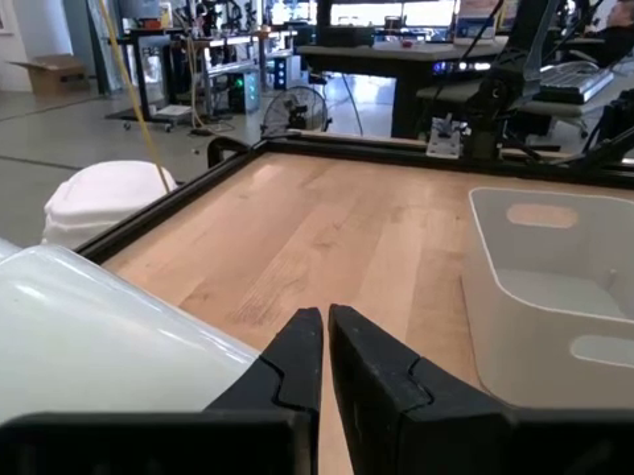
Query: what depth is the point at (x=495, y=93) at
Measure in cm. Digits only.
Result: 66.3
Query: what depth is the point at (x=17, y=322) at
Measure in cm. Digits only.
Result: 10.9
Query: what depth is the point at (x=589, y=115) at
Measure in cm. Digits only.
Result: 88.9
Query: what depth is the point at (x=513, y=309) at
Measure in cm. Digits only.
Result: 26.0
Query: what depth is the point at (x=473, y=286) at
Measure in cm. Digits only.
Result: 35.3
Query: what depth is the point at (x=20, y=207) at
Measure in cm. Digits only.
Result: 233.0
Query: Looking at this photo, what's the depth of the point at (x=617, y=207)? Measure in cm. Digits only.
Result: 38.5
